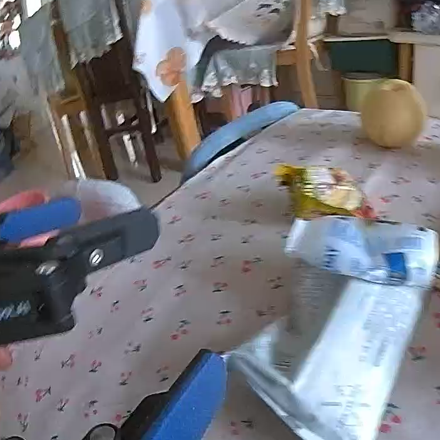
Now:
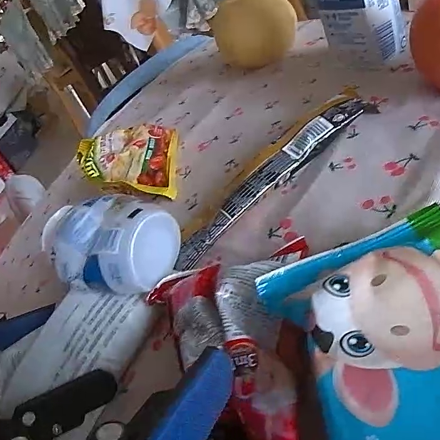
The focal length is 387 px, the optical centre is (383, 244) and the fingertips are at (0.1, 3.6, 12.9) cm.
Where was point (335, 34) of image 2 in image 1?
out of view
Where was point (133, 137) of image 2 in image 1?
[341, 176]
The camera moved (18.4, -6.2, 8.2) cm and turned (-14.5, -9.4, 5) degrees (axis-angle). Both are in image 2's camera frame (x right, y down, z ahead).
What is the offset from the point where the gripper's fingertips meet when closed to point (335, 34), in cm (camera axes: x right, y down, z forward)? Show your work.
Match in image 1: out of view, so can't triangulate
Depth by eye ≈ 25.2 cm
Right of the camera ≈ -3.6 cm
Down from the camera ≈ -15.3 cm
Offset = (right, down, depth) - fingertips = (-3.6, -15.3, 25.2) - (0.1, 3.6, 12.9) = (-3.7, -18.9, 12.3) cm
If I closed now, would that point be between the fingertips? no
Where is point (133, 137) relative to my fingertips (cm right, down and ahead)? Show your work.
Match in image 1: (341, 176)
Lens distortion: too large to triangulate
Depth by eye ≈ 22.4 cm
Right of the camera ≈ -17.7 cm
Down from the camera ≈ -7.6 cm
Offset = (right, down, depth) - fingertips = (-17.7, -7.6, 22.4) - (0.1, 3.6, 12.9) = (-17.8, -11.2, 9.5) cm
If I closed now, would that point be between the fingertips? no
